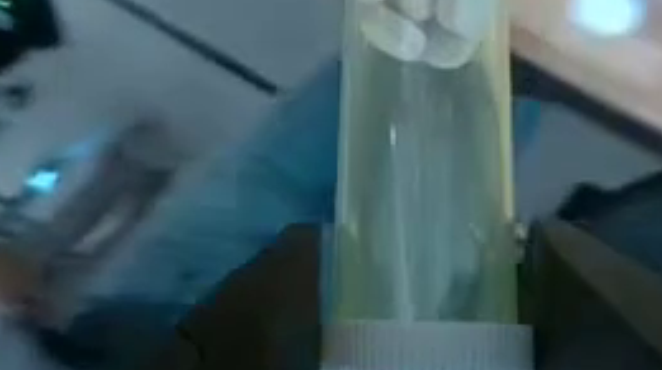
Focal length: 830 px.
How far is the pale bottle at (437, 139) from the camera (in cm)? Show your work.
True size ≈ 2.2 cm
Endpoints: (341, 139), (511, 139)
Size in pixels = 511 - 341 = 170 px
Depth = focal length × true size / size in pixels = 830 × 2.2 / 170 = 10.7 cm
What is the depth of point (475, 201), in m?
0.103
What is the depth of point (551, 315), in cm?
9.1
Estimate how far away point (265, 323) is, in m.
0.075
